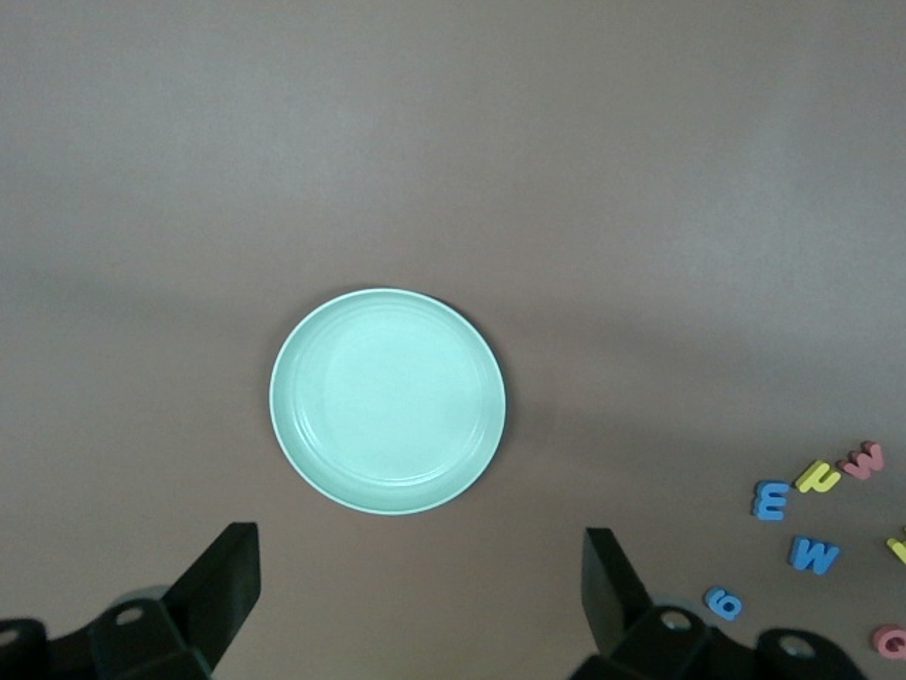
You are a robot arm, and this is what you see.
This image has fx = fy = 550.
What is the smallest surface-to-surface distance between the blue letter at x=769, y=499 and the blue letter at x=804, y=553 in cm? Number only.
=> 3
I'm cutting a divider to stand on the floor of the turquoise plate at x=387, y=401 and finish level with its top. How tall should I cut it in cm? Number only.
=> 2
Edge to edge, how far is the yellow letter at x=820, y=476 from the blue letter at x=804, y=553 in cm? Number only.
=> 5
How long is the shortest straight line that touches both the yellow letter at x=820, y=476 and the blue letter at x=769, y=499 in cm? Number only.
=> 1
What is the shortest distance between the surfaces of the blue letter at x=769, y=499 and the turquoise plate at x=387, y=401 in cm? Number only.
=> 24
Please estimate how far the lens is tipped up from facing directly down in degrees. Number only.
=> 12
